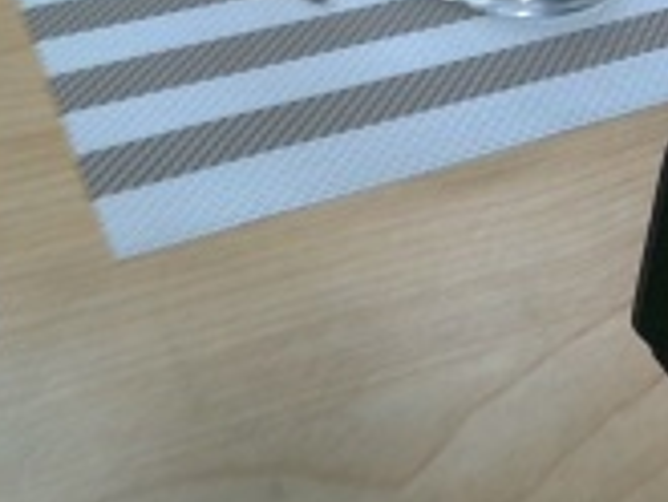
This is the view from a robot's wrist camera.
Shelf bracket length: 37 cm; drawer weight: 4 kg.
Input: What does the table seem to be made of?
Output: The table seems to be made of light wood.
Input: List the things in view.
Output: Striped placemat, table, shiny clear or metallic object, black object at the right edge.
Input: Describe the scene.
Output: A striped white and grey-brown placemat lies on a table with a pale wood grain. The rounded base of a shiny object rests on the mat at the top edge, and part of a black object shows at the right edge.
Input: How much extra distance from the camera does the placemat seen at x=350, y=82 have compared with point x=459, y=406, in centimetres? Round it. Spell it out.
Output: Four centimetres.
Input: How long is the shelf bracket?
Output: The shelf bracket is 37 cm long.
